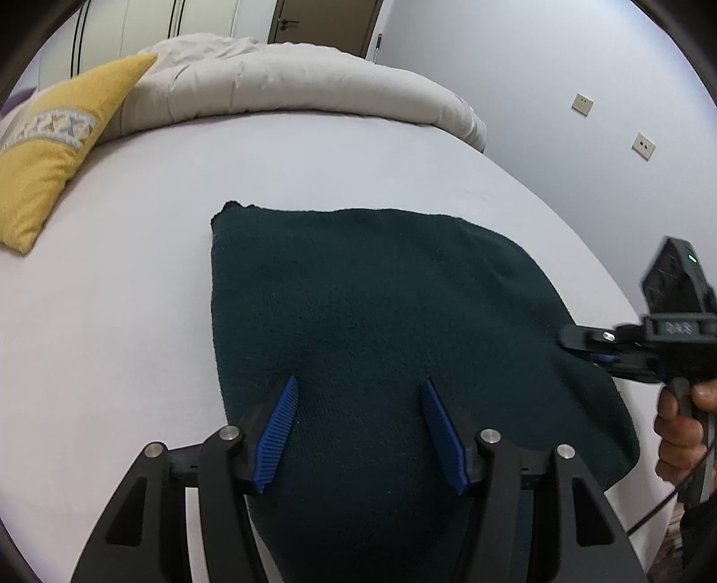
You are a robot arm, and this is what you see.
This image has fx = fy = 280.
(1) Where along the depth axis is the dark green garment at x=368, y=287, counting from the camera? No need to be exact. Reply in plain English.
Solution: That's 14 cm.
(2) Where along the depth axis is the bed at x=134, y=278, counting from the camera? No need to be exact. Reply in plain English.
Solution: That's 16 cm.
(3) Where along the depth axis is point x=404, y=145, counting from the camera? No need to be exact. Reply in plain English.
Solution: That's 41 cm.
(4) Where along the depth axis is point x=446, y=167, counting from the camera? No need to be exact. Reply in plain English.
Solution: That's 39 cm.
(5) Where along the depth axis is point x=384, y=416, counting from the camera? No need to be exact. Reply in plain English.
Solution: That's 11 cm.
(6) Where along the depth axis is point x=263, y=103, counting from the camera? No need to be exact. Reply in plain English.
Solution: That's 41 cm.
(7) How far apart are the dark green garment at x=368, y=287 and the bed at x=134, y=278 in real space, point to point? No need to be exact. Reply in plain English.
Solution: Straight line: 18 cm.
